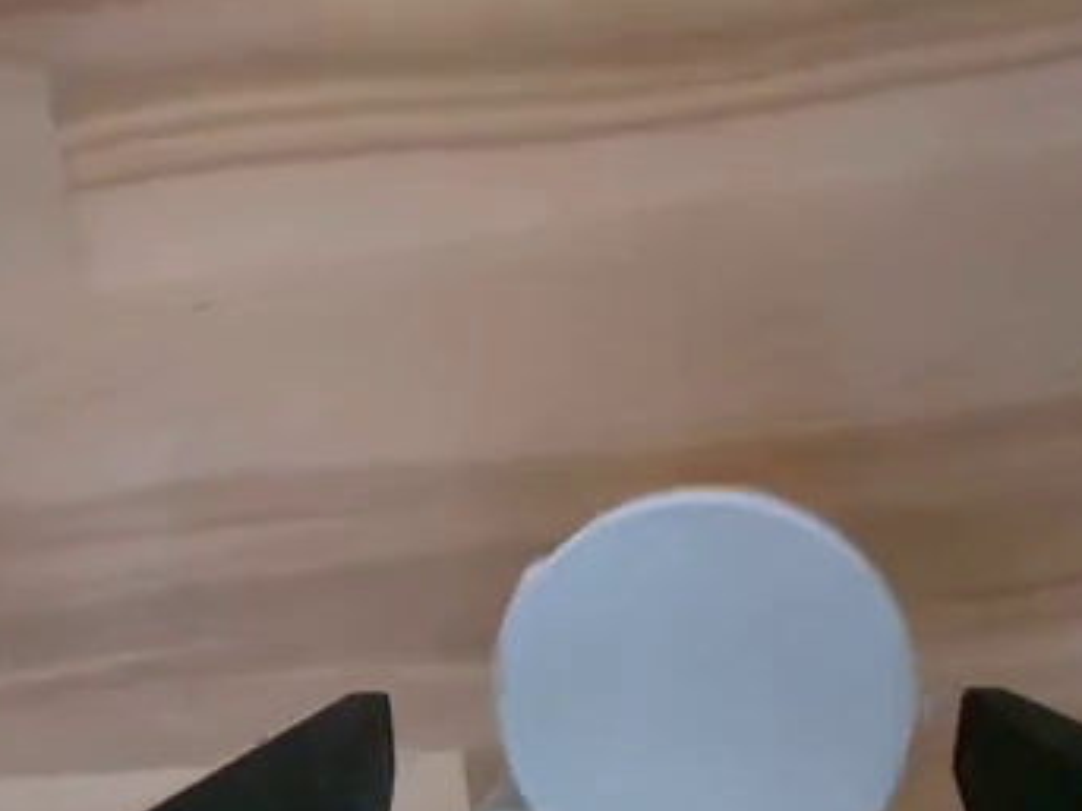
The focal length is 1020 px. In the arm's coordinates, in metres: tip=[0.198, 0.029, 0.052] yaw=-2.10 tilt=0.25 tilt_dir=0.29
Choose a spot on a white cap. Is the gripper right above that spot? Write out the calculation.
White cap: at (705, 739)
Where the gripper would land: (692, 727)
Error right in the picture: about 0.002 m
Error up in the picture: about 0.000 m
Picture right, in the arm's axes = (cos(yaw), sin(yaw)) = (cos(-2.10), sin(-2.10)) = (-0.505, -0.863)
Picture up, in the arm's axes = (-sin(yaw), cos(yaw)) = (0.863, -0.505)
Move = error right * picture right + error up * picture up = 0.002 * (-0.505, -0.863) + 0.000 * (0.863, -0.505) = (-0.001, -0.002) m
Target = tip + move = (0.198, 0.029) + (-0.001, -0.002) = (0.197, 0.027) m
Length of the move = sqrt((-0.001)^2 + (-0.002)^2) = 0.002 m
Lined up (within 0.02 m)? 0.002 < 0.02, so yes
